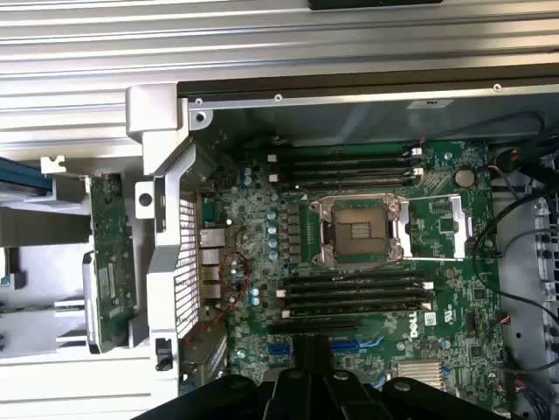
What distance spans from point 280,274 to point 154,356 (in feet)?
0.563

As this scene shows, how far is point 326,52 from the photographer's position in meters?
0.391

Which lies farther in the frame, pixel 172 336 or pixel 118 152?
pixel 118 152

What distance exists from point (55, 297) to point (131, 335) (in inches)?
4.41

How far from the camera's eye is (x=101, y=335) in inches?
11.71

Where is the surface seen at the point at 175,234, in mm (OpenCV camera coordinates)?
(-67, 14, 224)

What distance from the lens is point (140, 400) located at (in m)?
0.367

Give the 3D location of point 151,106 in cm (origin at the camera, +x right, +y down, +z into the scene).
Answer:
(-7.9, -6.7, 21.3)

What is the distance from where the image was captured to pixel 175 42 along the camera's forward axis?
39.3 cm

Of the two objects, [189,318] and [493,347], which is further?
[493,347]

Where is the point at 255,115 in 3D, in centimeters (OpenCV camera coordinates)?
(-1.6, -6.9, 23.8)

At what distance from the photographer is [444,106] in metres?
0.255

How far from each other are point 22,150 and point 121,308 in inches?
8.77

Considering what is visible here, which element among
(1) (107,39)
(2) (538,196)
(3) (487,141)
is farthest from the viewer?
(1) (107,39)

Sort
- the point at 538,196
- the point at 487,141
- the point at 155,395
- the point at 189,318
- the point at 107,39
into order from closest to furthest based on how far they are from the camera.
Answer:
the point at 155,395
the point at 189,318
the point at 538,196
the point at 487,141
the point at 107,39

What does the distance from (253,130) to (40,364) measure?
34.6 centimetres

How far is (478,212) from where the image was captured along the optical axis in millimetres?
359

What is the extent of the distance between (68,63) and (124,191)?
18.2cm

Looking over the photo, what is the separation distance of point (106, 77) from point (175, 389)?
1.146 feet

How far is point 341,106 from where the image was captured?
224 mm

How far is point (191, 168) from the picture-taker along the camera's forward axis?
232mm

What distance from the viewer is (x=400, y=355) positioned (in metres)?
0.352

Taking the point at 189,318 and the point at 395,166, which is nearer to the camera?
the point at 189,318
